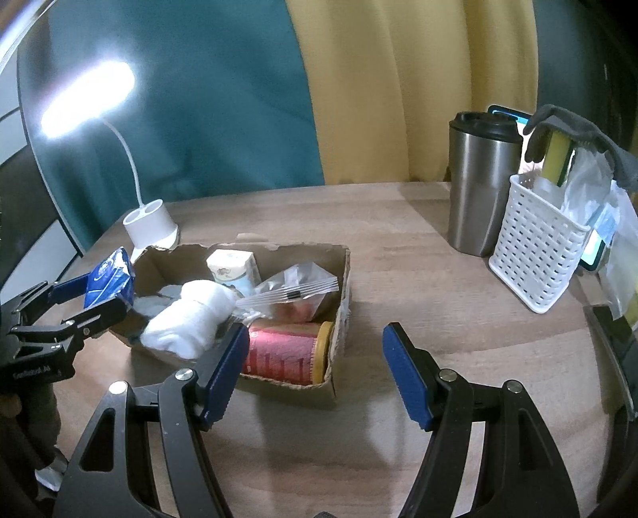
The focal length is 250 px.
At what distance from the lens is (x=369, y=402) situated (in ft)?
0.559

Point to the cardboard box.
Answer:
[339,295]

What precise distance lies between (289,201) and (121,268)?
332mm

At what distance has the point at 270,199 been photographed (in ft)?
1.530

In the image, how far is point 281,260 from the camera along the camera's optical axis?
0.232 meters

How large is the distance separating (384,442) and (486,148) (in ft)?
0.900

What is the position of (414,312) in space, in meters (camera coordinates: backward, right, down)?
(-0.227, 0.097, 0.051)

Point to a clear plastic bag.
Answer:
(291,291)

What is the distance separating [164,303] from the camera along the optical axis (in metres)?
0.216

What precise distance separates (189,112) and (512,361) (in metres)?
0.614

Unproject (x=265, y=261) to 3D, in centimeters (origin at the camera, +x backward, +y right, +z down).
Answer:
(-23.6, -5.0, 0.0)

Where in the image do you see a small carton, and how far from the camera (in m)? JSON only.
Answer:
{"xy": [233, 269], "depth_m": 0.217}

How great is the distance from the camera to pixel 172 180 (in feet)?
1.633

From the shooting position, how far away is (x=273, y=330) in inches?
6.59

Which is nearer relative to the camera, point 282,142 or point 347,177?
point 282,142

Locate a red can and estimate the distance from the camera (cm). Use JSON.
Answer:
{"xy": [283, 355], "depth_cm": 15.4}

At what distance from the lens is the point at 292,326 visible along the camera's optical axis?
0.170 metres

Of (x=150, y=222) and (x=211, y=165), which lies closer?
(x=150, y=222)

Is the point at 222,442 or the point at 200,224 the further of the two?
the point at 200,224

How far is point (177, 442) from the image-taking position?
0.042m

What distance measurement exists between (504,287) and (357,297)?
0.579 feet
